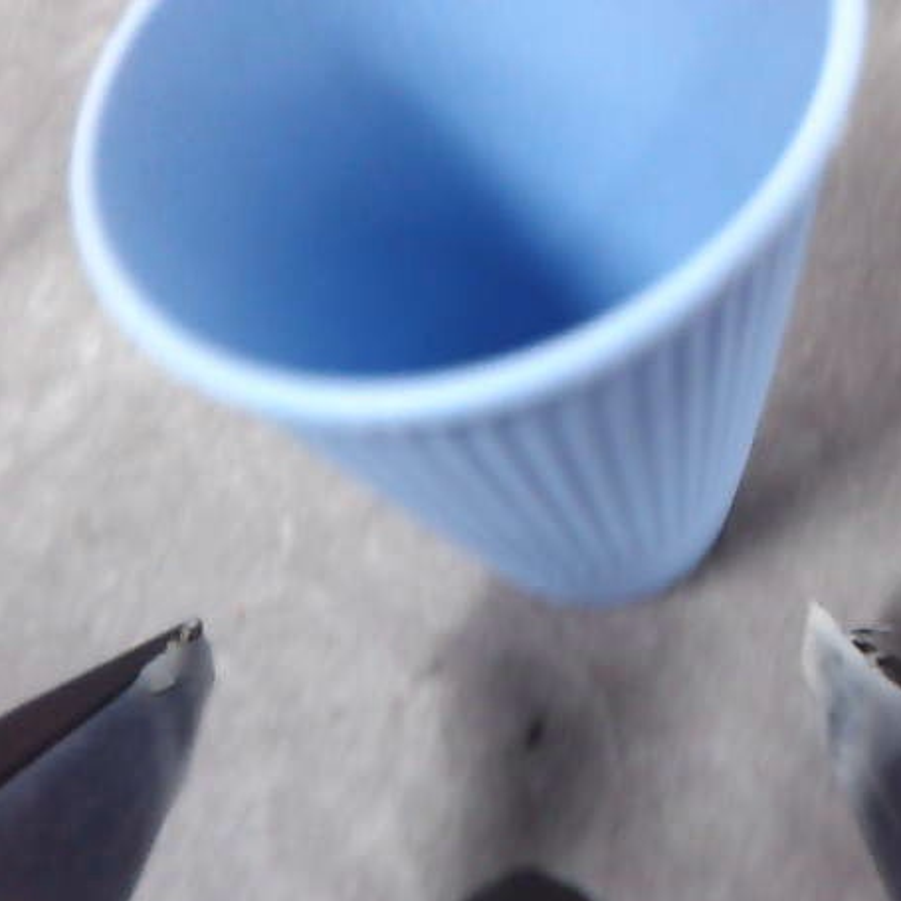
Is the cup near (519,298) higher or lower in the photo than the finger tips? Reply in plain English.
The cup near (519,298) is higher in the photo.

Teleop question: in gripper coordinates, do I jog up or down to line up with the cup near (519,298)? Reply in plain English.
To aim directly at the cup near (519,298), the end effector must shift, in its own frame, up.

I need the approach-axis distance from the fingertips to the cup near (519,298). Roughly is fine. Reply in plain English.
The axial distance from the jaws to the cup near (519,298) is 6 centimeters.

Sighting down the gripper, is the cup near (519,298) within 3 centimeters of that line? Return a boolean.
false

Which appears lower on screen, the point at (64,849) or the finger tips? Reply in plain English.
In the photo, the point at (64,849) appears lower than the finger tips.

